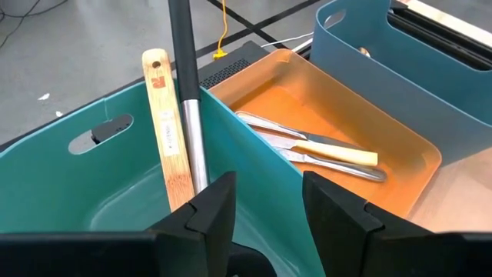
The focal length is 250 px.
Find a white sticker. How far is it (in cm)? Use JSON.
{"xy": [167, 122], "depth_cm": 21.0}
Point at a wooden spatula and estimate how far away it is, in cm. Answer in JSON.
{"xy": [159, 83], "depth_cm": 22.0}
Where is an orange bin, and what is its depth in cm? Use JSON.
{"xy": [280, 89], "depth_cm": 41.2}
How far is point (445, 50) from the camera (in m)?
0.519
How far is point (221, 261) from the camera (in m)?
0.077
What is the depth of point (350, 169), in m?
0.333
